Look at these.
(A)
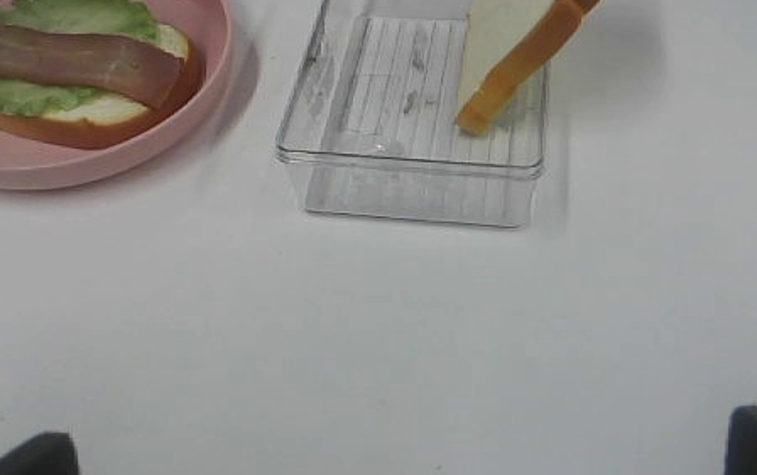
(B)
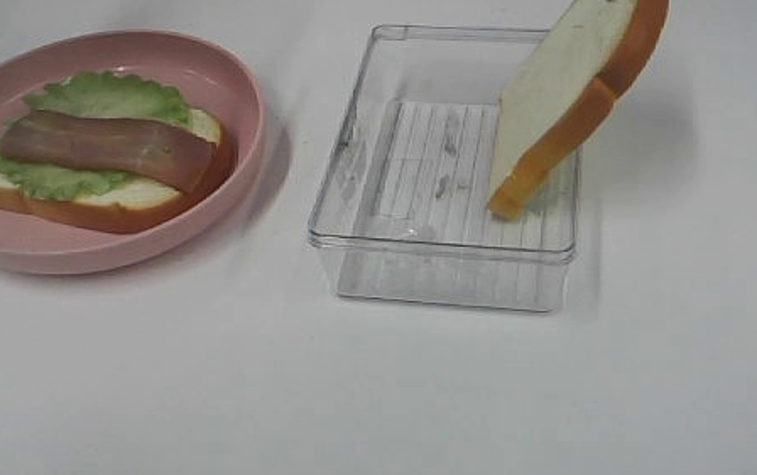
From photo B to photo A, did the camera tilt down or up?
down
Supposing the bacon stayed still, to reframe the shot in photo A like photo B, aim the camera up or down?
up
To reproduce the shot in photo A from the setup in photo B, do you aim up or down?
down
